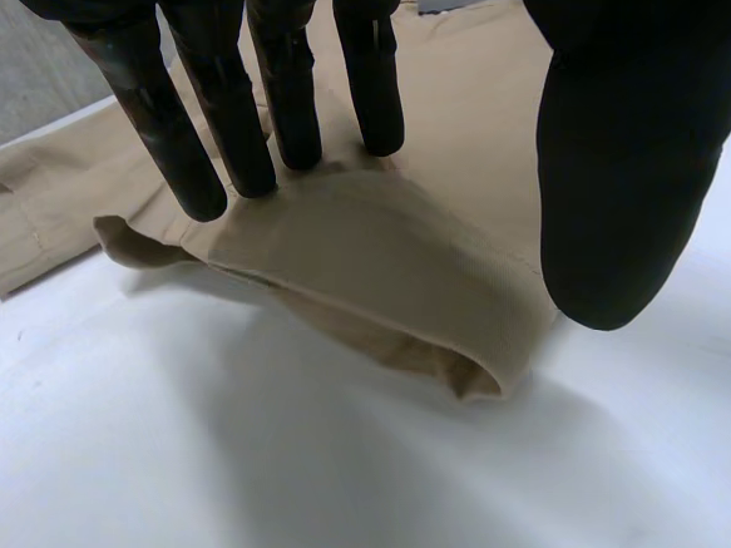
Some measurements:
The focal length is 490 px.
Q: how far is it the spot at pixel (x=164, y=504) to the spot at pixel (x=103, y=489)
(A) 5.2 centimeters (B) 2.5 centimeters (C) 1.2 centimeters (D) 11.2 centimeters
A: B
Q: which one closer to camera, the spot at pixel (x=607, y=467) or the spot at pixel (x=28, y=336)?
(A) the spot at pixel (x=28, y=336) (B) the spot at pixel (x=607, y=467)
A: B
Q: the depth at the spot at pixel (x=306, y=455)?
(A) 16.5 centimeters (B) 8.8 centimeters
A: A
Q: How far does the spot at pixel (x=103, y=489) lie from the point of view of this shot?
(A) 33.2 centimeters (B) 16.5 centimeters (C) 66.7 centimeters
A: B
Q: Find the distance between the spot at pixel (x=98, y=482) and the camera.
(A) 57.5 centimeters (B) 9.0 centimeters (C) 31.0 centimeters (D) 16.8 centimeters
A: D
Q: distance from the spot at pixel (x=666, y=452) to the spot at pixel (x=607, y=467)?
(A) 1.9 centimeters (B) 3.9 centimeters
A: A
